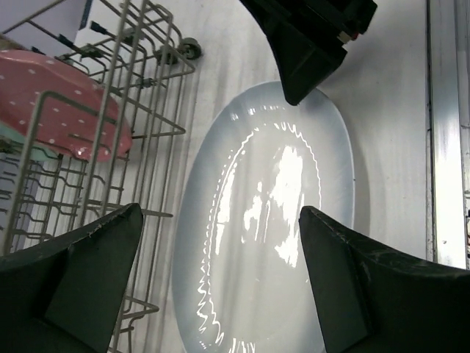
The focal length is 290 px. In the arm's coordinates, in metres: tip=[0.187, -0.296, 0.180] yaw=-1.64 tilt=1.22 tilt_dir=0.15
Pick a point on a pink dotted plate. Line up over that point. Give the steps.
Pink dotted plate: pixel (28, 73)
Spot straight below the gripper: (313, 235)
Error right in the picture ~ -0.245 m
Error up in the picture ~ 0.168 m
Picture right, in the arm's axes = (cos(yaw), sin(yaw)) = (cos(-1.64), sin(-1.64)) = (-0.069, -0.998)
Picture up, in the arm's axes = (-sin(yaw), cos(yaw)) = (0.998, -0.069)
Move = error right * picture right + error up * picture up = -0.245 * (-0.069, -0.998) + 0.168 * (0.998, -0.069) = (0.185, 0.233) m
Goal = tip + move = (0.187, -0.296) + (0.185, 0.233) = (0.372, -0.063) m
Length of the move = sqrt(0.185**2 + 0.233**2) = 0.298 m
Already lined up (within 0.02 m)? 0.298 >= 0.02, so no
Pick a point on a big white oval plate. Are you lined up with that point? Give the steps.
Big white oval plate: pixel (273, 157)
Spot straight below the gripper: (313, 235)
Error right in the picture ~ -0.038 m
Error up in the picture ~ 0.089 m
Picture right, in the arm's axes = (cos(yaw), sin(yaw)) = (cos(-1.64), sin(-1.64)) = (-0.069, -0.998)
Picture up, in the arm's axes = (-sin(yaw), cos(yaw)) = (0.998, -0.069)
Move = error right * picture right + error up * picture up = -0.038 * (-0.069, -0.998) + 0.089 * (0.998, -0.069) = (0.091, 0.032) m
Goal = tip + move = (0.187, -0.296) + (0.091, 0.032) = (0.278, -0.264) m
Length of the move = sqrt(0.091**2 + 0.032**2) = 0.096 m
Lined up (within 0.02 m)? 0.096 >= 0.02, so no
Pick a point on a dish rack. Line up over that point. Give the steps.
Dish rack: pixel (141, 62)
Spot straight below the gripper: (313, 235)
Error right in the picture ~ -0.254 m
Error up in the picture ~ 0.287 m
Picture right, in the arm's axes = (cos(yaw), sin(yaw)) = (cos(-1.64), sin(-1.64)) = (-0.069, -0.998)
Picture up, in the arm's axes = (-sin(yaw), cos(yaw)) = (0.998, -0.069)
Move = error right * picture right + error up * picture up = -0.254 * (-0.069, -0.998) + 0.287 * (0.998, -0.069) = (0.304, 0.234) m
Goal = tip + move = (0.187, -0.296) + (0.304, 0.234) = (0.491, -0.062) m
Length of the move = sqrt(0.304**2 + 0.234**2) = 0.384 m
Already lined up (within 0.02 m)? 0.384 >= 0.02, so no
